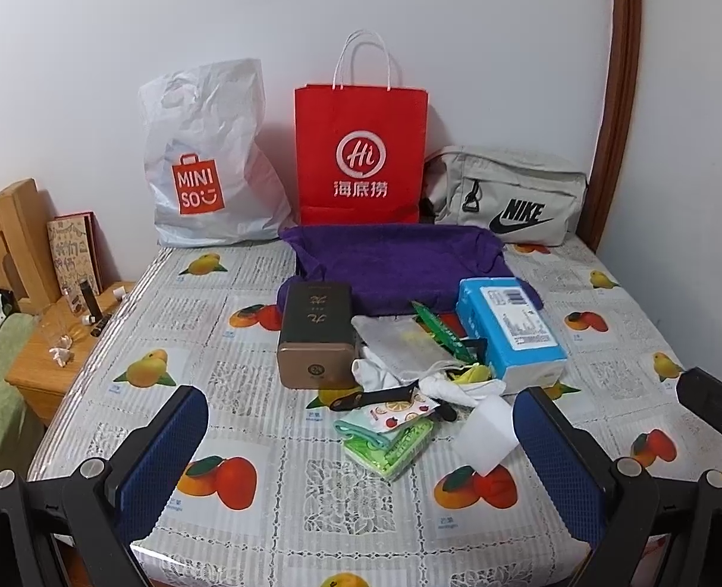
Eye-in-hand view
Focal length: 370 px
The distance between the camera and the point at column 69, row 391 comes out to 34.5 centimeters.
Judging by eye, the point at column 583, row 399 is 38.1 centimeters from the camera.
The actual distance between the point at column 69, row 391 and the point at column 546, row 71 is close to 103.6 centimeters.
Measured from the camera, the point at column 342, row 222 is 68.0 centimeters away.
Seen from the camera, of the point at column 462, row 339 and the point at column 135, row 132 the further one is the point at column 135, row 132.
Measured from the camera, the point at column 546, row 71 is 62.3 centimeters away.
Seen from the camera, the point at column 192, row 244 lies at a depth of 61.5 centimeters.
